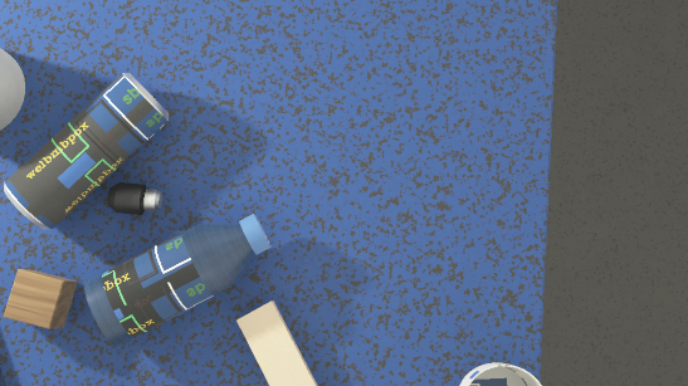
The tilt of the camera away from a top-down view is 6°.
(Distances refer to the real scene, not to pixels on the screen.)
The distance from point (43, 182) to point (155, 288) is 4.8 inches.
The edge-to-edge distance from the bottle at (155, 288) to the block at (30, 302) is 0.6 inches.
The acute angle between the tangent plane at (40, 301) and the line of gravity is 90°.
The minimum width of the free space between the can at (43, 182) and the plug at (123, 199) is 0.3 inches.
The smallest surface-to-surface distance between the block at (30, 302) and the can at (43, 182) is 1.3 inches.
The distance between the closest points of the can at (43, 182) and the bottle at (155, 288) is 2.0 inches.
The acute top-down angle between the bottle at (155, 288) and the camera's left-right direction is 28°.
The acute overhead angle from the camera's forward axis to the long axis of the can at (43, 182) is 50°.
